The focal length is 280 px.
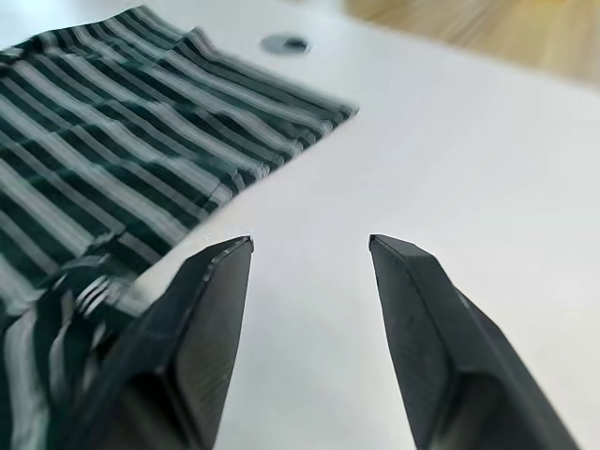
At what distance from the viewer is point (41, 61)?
0.295 metres

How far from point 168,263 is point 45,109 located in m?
0.216

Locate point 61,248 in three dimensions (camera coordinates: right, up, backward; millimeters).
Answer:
(-142, -6, -167)

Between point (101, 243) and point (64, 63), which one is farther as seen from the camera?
point (64, 63)

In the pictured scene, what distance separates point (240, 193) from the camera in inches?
7.79

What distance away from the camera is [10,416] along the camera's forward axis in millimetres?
118

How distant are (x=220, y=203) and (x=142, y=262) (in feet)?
0.193

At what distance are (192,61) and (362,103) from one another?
7.33 inches

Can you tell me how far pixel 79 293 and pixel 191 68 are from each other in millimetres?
253

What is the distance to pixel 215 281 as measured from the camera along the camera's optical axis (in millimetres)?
68

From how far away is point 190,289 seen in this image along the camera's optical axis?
2.50 inches

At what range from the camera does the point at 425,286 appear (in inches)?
2.51

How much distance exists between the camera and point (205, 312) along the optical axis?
0.206ft

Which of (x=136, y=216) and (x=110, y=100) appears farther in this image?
(x=110, y=100)

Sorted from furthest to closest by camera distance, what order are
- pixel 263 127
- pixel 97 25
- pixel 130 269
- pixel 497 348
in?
1. pixel 97 25
2. pixel 263 127
3. pixel 130 269
4. pixel 497 348

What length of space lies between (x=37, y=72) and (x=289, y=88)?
0.847 feet

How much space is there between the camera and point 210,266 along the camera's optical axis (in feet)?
0.231

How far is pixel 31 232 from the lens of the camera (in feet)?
0.568

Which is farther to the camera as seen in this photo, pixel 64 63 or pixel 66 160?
pixel 64 63

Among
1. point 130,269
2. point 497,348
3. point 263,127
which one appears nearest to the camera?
point 497,348

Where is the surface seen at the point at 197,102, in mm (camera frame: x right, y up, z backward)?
(-96, 123, -258)

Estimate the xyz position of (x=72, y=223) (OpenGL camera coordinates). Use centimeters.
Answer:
(-14.4, 0.9, -17.8)

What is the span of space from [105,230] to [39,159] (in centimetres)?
9.6
